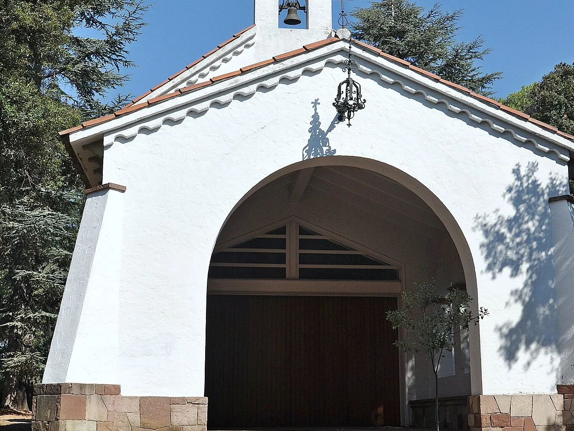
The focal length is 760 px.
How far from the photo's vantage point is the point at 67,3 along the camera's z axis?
55.4 ft

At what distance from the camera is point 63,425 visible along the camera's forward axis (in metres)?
10.7

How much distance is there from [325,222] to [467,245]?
4840 mm

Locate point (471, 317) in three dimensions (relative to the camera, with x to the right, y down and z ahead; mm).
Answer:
(2549, 1408, 10399)

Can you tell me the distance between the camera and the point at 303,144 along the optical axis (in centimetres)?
1259

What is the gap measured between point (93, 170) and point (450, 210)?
20.5 ft

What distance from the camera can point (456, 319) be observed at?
31.8ft

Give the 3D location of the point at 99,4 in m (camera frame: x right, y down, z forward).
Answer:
(-7.24, -8.15, 29.41)

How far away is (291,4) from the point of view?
55.6 ft

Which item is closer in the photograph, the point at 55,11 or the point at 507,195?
the point at 507,195

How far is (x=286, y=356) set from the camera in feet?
57.5

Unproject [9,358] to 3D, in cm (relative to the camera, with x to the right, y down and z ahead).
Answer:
(-803, 413, 2243)

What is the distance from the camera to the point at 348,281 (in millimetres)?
17056

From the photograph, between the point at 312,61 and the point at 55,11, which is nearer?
the point at 312,61

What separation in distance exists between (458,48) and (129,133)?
2381cm

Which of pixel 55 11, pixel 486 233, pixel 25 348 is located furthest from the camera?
pixel 25 348

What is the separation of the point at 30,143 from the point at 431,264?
8709mm

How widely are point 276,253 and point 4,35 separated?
7.20m

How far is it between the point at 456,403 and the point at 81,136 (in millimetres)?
8202

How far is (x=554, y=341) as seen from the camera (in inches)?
473

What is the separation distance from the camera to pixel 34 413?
11119mm

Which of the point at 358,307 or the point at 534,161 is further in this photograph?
the point at 358,307

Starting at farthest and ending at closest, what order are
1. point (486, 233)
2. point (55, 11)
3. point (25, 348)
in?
point (25, 348)
point (55, 11)
point (486, 233)
